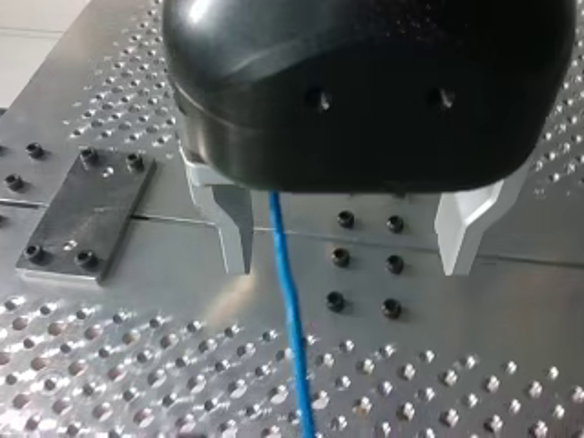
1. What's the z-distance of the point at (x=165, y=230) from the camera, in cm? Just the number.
33.3
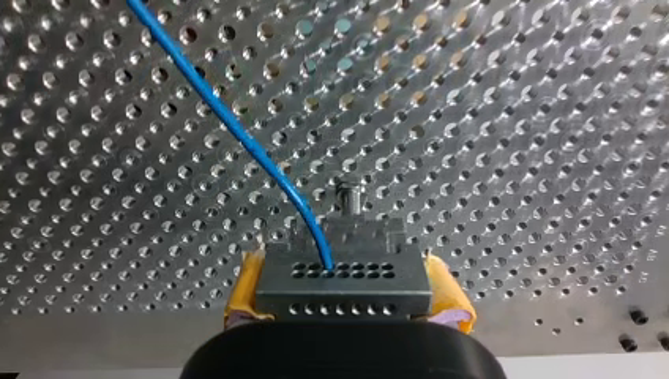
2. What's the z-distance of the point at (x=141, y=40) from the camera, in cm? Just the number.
24.9
